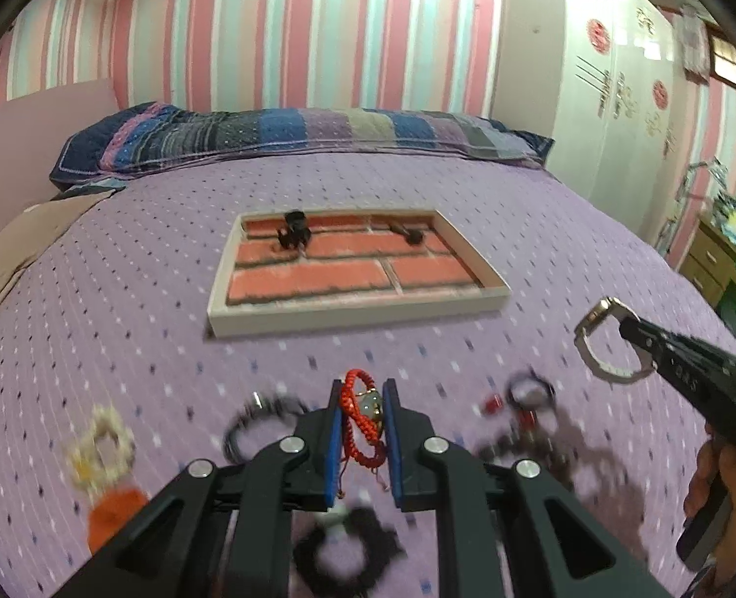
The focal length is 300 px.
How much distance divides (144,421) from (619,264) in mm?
860

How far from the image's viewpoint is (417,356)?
0.283m

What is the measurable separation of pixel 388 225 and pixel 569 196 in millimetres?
892

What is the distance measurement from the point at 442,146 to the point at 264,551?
4.114ft

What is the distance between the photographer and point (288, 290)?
1.140 feet

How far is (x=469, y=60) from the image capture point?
4.333ft

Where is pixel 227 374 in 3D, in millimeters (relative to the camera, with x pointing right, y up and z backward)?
(-126, -67, -244)

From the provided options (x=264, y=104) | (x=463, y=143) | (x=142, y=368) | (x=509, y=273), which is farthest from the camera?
(x=264, y=104)

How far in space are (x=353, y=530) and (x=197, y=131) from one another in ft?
3.989

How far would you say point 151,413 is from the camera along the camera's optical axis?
195mm

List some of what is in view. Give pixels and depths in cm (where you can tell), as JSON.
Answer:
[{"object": "pale green bead", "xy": [367, 405], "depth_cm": 10.8}, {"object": "striped patchwork pillow", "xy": [288, 131], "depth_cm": 91.6}, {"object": "black ring-shaped bracelet", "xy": [258, 416]}, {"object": "purple dotted bedspread", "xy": [141, 306], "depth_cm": 30.2}, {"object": "frilly black band", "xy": [344, 556]}, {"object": "cream beaded bracelet", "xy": [101, 446]}]

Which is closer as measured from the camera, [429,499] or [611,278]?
[429,499]

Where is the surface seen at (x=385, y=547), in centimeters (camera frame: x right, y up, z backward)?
(1.2, -15.7, -14.4)

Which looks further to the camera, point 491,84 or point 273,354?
point 491,84

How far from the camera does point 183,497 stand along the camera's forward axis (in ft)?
0.155

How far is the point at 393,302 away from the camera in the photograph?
297mm

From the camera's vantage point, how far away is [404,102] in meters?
1.465

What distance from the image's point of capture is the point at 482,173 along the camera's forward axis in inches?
37.05
